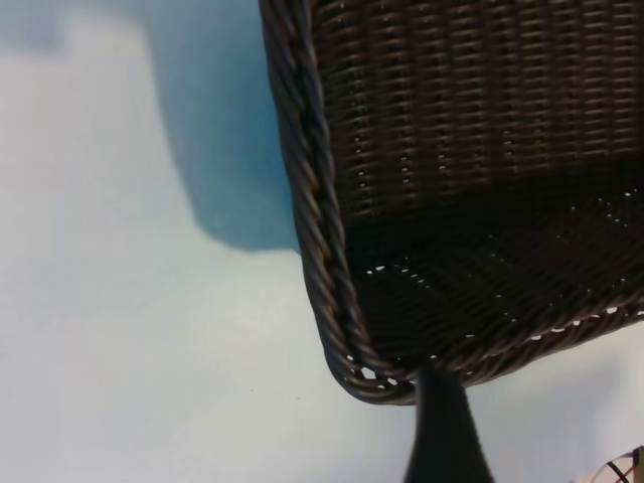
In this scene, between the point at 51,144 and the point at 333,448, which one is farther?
the point at 333,448

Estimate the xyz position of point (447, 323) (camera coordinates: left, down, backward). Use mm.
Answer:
(-40, 32, -175)

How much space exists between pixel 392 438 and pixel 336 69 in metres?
0.178

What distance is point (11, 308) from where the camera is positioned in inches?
6.84

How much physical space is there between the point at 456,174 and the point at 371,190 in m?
0.038

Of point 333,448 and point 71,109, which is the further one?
point 333,448

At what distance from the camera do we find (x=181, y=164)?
0.599ft

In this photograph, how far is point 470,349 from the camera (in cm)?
16.3

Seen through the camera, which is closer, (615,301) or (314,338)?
(615,301)

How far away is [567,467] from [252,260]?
0.222m

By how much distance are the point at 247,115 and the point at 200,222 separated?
0.043 meters

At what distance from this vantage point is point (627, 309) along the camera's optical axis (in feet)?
0.594

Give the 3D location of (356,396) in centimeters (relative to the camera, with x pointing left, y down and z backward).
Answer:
(-0.9, 5.1, -15.8)

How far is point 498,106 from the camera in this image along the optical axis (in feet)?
0.700

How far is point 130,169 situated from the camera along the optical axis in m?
0.176

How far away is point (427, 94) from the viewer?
20.1 cm

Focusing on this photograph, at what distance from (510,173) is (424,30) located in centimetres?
7.1

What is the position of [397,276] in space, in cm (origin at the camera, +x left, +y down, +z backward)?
(-2.7, 1.9, -20.4)

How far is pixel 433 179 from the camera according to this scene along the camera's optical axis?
211 mm

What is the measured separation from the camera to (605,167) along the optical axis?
23.8cm

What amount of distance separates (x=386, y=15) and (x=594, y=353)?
0.204 meters
